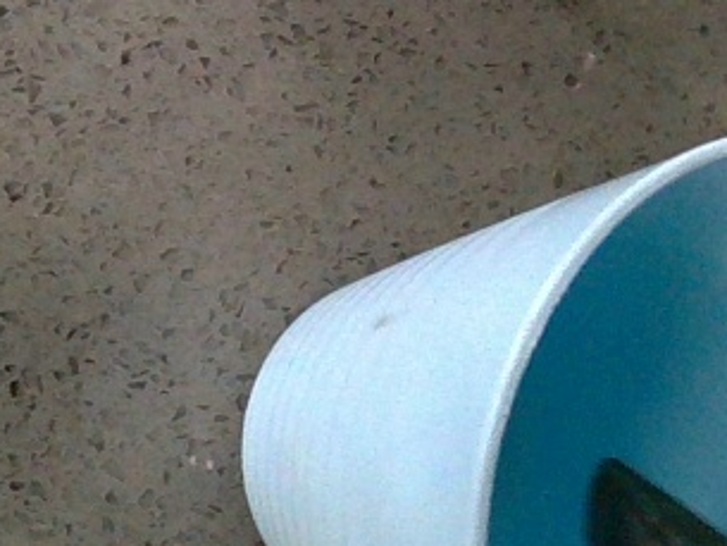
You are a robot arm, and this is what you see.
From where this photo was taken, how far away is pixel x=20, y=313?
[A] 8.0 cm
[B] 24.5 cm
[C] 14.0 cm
C
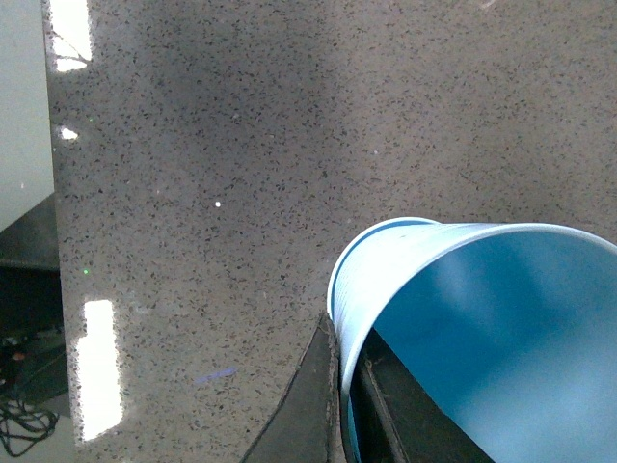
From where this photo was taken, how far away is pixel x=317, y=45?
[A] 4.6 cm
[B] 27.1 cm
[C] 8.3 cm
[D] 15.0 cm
B
